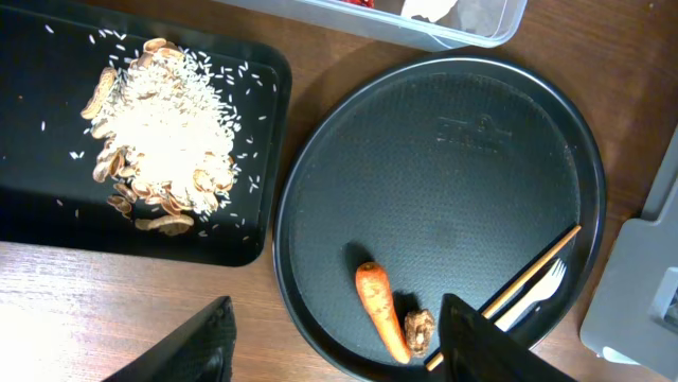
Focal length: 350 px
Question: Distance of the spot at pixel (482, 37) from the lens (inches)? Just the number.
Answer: 9.2

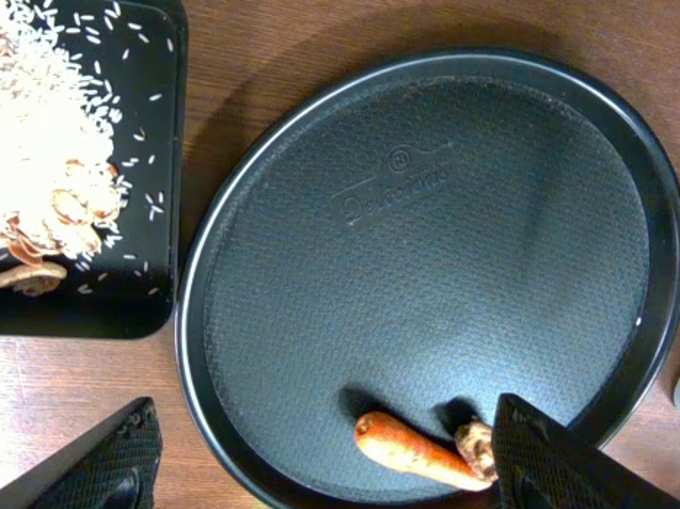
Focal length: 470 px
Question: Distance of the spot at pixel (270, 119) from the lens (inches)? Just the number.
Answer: 10.9

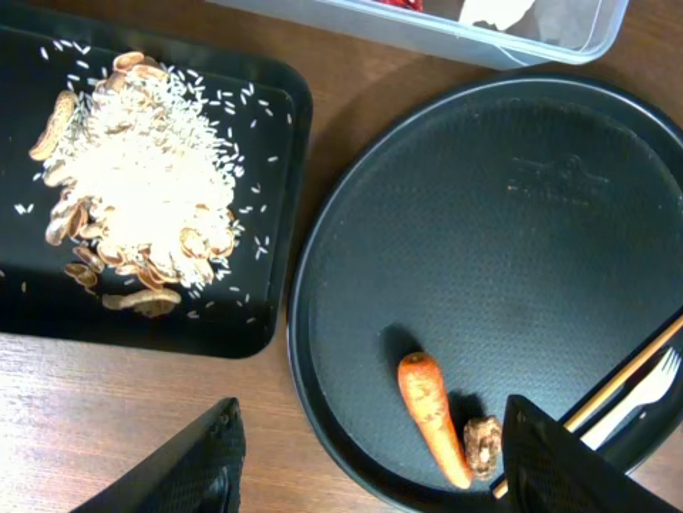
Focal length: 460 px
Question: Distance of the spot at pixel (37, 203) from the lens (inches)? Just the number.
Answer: 12.3

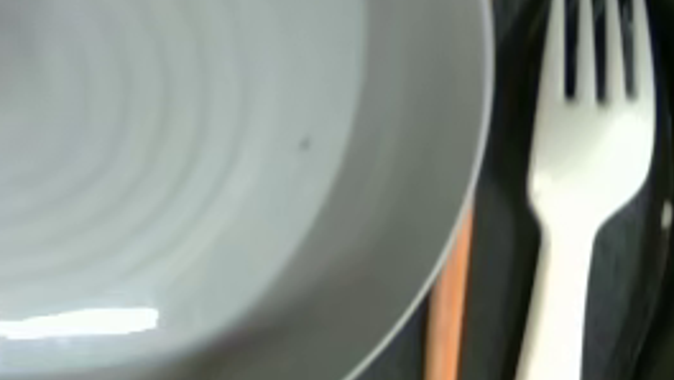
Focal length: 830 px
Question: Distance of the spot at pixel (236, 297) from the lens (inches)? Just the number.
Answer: 7.3

